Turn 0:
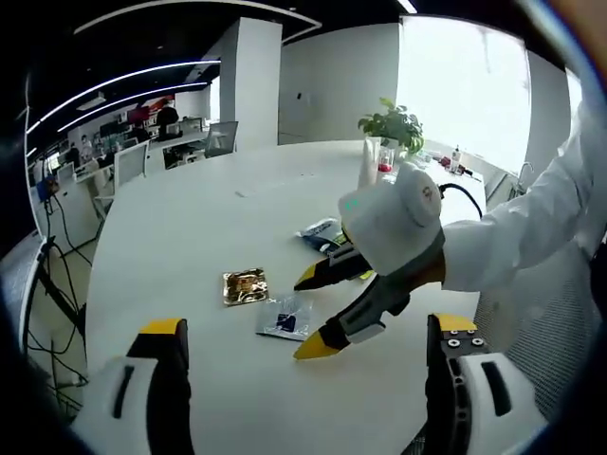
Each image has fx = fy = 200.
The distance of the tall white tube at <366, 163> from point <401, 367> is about 315 mm.
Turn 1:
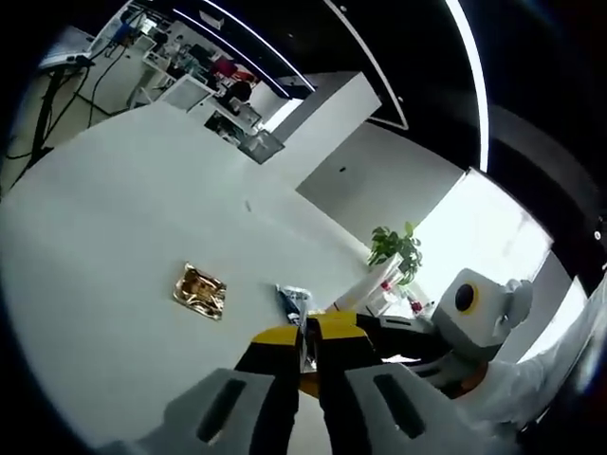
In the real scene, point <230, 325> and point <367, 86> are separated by 3406 mm, point to point.
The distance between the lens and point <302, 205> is 1048 mm.
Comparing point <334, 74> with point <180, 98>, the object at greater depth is point <334, 74>.
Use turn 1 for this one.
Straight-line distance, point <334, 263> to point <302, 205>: 457 mm.
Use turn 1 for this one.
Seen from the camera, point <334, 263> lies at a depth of 680 mm.
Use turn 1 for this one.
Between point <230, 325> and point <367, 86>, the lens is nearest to point <230, 325>.
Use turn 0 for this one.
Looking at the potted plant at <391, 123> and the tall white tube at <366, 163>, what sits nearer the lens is the tall white tube.
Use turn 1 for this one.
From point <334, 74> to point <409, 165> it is 2038 mm.
